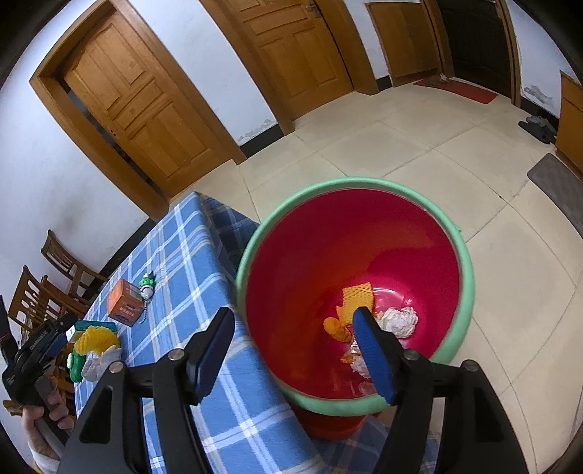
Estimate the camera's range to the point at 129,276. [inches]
Looks like 13.6in.
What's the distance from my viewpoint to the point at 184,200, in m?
The camera is 0.389m from the point at 184,200.
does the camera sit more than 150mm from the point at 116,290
Yes
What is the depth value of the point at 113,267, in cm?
The point at 113,267 sits about 182.0cm away.
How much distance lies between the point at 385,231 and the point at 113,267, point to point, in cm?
Roughly 254.7cm in a straight line.
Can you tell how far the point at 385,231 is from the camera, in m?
About 0.286m.
